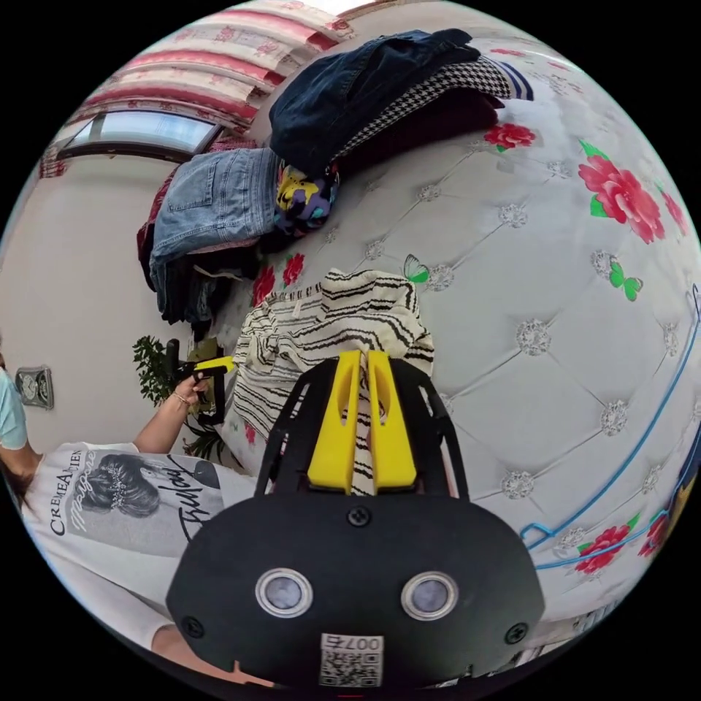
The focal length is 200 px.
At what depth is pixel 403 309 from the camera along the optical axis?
195mm

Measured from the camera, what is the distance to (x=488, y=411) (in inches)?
6.12

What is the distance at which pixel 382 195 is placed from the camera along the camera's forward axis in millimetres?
250

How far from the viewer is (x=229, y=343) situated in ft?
2.130

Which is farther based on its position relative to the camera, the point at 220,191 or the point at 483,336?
the point at 220,191

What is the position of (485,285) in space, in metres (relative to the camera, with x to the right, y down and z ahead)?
(0.126, -0.067, 0.164)

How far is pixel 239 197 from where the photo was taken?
31.4cm

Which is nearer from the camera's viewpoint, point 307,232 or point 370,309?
point 370,309

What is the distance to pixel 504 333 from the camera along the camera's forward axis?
5.95 inches

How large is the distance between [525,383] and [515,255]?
11.9 centimetres

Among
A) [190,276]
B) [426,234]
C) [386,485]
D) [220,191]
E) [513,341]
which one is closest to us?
[386,485]

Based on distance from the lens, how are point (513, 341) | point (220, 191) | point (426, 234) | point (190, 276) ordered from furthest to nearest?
point (190, 276) → point (220, 191) → point (426, 234) → point (513, 341)

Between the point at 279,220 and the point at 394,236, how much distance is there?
23.6cm

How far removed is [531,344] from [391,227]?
216 mm

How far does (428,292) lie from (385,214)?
0.469ft

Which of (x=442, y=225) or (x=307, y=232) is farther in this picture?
(x=307, y=232)

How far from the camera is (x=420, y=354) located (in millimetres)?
195

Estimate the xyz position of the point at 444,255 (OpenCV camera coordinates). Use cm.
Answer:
(9.9, -10.7, 19.1)

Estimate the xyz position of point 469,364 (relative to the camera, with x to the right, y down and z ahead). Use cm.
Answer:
(10.8, 0.8, 17.1)

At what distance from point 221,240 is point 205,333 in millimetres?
873

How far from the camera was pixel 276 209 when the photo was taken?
12.09 inches

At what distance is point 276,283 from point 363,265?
0.846ft

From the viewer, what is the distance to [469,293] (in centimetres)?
17.4
